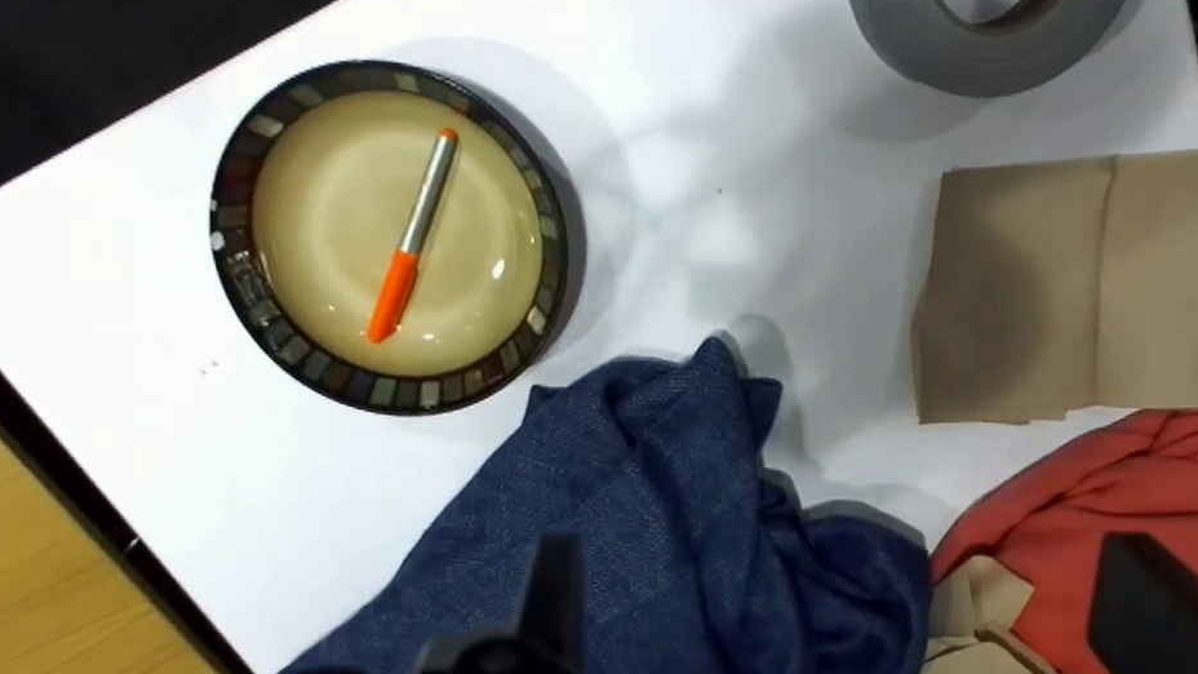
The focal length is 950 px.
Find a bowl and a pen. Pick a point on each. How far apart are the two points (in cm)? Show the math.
Bowl: at (320, 213), depth ≈ 56.8 cm
Pen: at (412, 239), depth ≈ 57.6 cm
Gap across the image ≈ 5.5 cm
Depth gap = 57.6 − 56.8 = 0.8 cm
Total distance = √(gap across the image² + depth gap²) = √(5.5² + 0.8²) = 5.6 cm
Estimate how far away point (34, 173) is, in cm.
55.7
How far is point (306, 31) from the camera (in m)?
0.536
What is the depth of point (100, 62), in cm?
112.2
